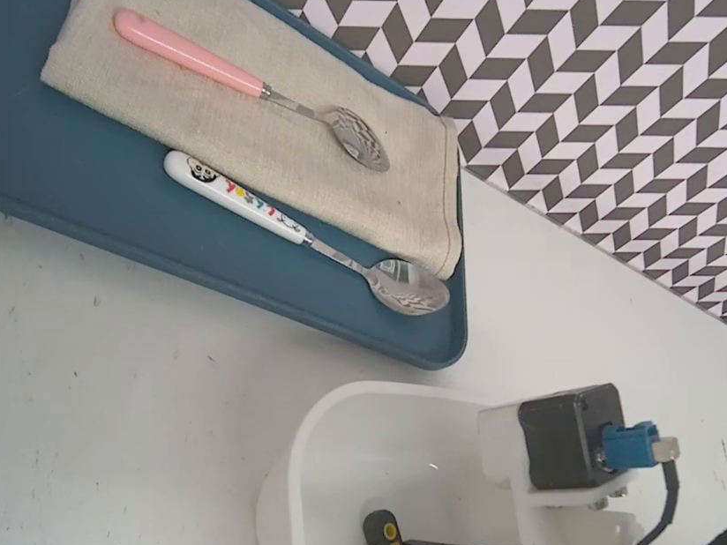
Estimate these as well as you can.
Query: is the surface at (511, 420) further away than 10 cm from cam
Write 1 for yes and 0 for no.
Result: 1
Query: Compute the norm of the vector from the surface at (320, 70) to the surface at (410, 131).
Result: 8 cm
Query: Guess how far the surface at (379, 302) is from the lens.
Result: 40 cm
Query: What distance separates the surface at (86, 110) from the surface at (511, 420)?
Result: 27 cm
